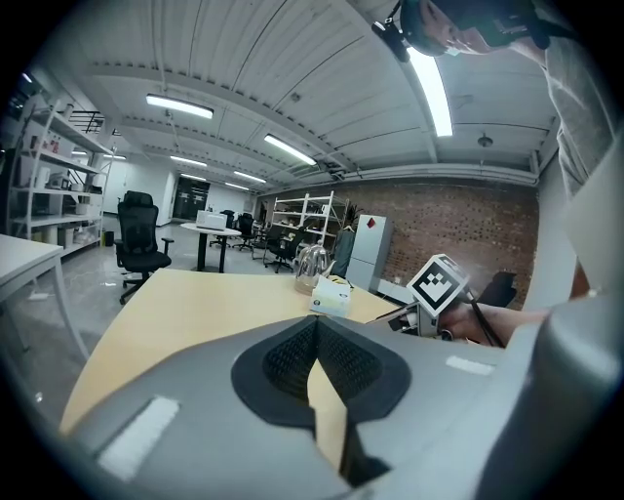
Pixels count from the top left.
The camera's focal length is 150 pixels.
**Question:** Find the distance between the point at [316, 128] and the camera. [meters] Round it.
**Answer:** Around 2.23 meters.

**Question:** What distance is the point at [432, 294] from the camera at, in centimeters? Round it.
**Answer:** 17 centimeters or so.

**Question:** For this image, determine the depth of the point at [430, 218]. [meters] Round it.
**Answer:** 2.21 meters, roughly.

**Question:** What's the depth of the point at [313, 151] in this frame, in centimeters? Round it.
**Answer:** Estimated at 306 centimeters.

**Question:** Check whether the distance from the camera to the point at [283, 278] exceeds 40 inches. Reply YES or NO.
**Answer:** NO

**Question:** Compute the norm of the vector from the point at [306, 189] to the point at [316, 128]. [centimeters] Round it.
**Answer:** I get 263 centimeters.

